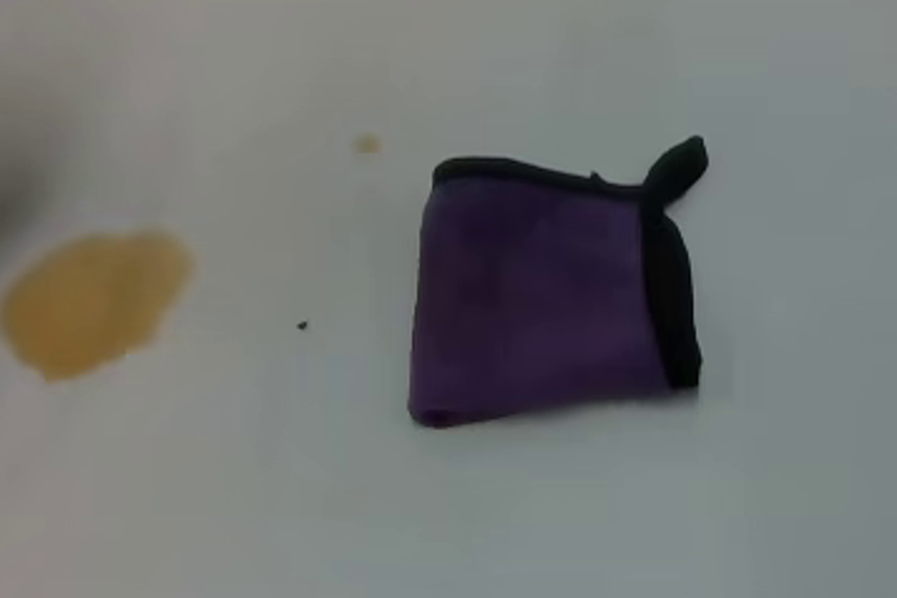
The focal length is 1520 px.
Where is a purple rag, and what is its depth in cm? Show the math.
Position in the image: (543, 295)
Edges: (418, 295), (688, 271)
Span in pixels = √((688 - 418)² + (295 - 271)²) = 271 px
True span ≈ 10.3 cm
Distance from the camera = focal length × true span / span in pixels = 1520 × 10.3 / 271 = 57.8 cm
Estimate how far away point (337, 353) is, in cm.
57.7
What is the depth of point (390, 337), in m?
0.582
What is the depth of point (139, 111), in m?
0.641
